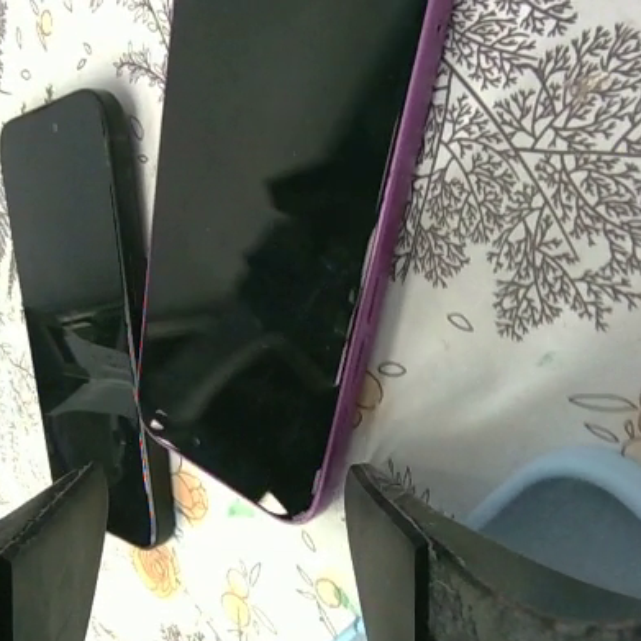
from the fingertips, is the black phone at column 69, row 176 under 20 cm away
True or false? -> True
